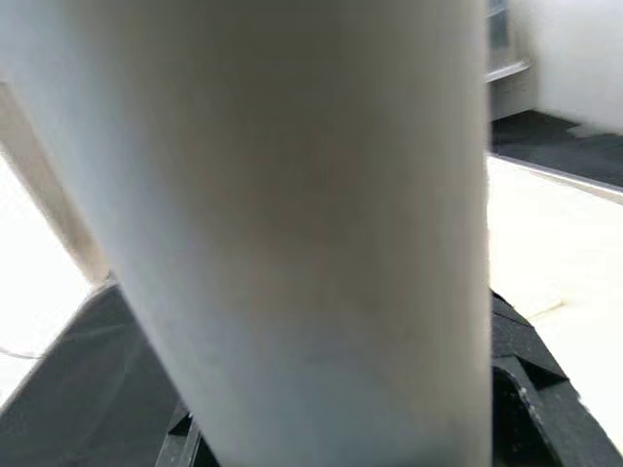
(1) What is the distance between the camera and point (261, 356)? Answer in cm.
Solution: Its depth is about 5.4 cm.
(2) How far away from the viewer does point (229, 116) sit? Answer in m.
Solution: The camera is 0.041 m from point (229, 116).
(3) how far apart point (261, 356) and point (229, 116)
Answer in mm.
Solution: Roughly 32 mm in a straight line.
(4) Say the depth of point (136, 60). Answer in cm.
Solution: Its depth is about 3.9 cm.
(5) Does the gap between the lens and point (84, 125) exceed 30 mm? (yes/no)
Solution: Yes
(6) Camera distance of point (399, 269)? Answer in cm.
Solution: Roughly 5.1 cm.
